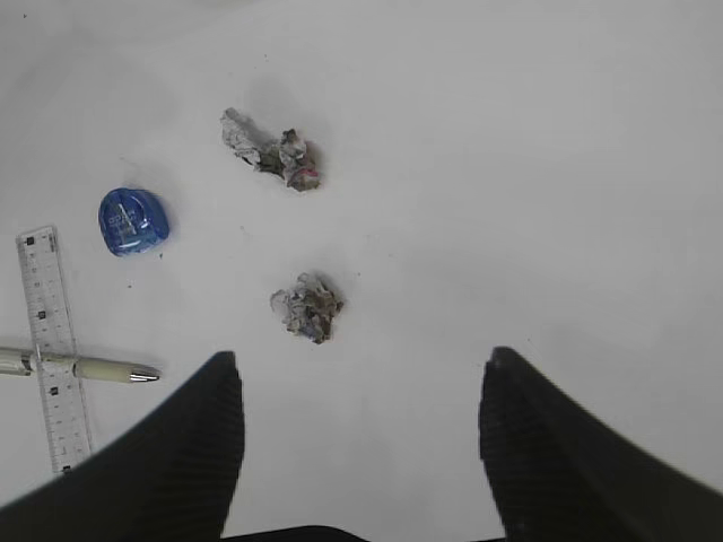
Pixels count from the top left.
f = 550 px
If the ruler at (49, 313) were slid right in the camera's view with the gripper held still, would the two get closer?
yes
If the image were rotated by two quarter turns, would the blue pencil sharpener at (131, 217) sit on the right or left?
right
